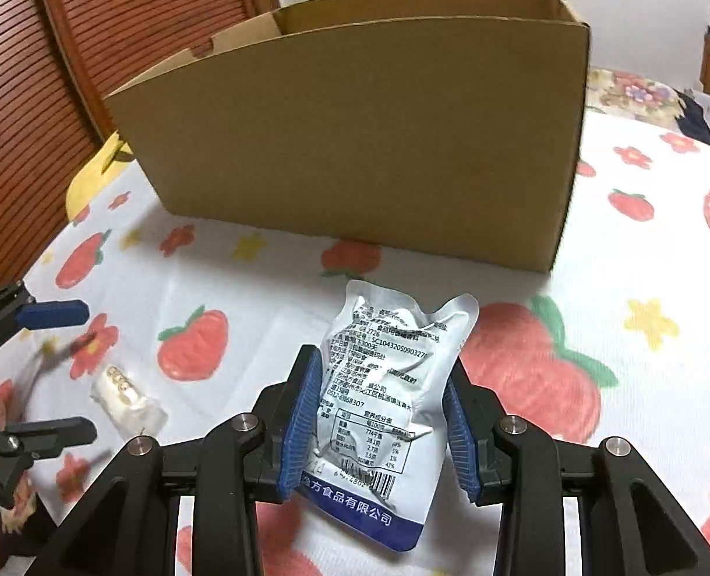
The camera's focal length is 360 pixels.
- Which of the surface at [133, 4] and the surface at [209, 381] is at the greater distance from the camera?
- The surface at [133, 4].
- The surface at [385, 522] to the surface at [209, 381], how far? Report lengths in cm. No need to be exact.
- About 11 cm.
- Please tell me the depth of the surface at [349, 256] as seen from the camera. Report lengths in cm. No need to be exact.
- About 20 cm.
